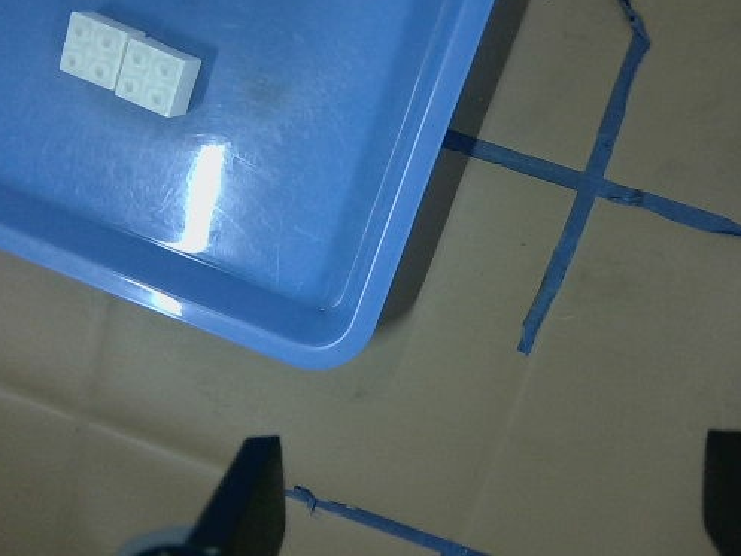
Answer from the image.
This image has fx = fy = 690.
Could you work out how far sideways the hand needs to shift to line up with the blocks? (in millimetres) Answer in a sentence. It's 172 millimetres left.
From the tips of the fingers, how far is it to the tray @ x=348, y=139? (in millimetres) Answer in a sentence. The fingertips are 239 millimetres from the tray.
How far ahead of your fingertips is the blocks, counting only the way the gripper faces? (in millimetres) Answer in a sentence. The blocks are 213 millimetres ahead.
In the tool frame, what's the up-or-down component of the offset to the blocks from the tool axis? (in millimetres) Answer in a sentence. It's 104 millimetres up.
